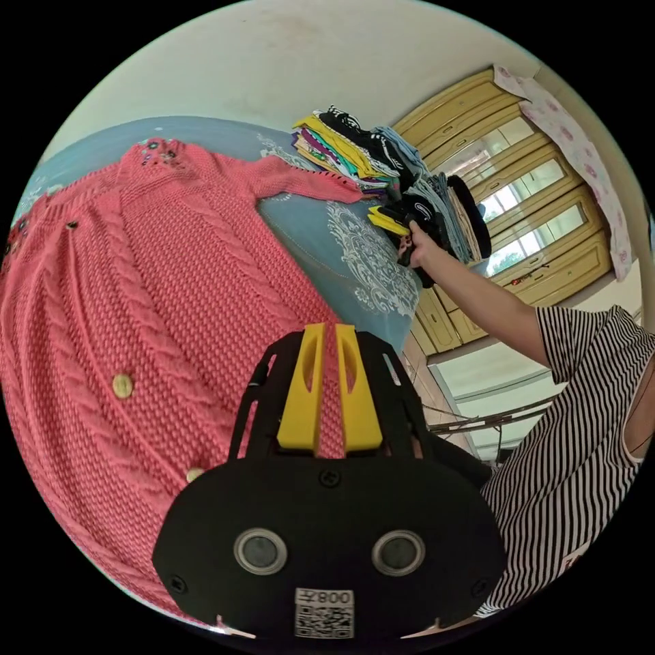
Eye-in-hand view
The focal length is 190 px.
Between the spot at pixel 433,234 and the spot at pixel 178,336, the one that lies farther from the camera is the spot at pixel 433,234.
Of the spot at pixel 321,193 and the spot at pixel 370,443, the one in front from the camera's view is the spot at pixel 370,443.
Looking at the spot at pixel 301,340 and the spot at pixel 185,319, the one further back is the spot at pixel 185,319.
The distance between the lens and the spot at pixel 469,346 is 158 cm.
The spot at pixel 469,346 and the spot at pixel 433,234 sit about 138 cm from each other.
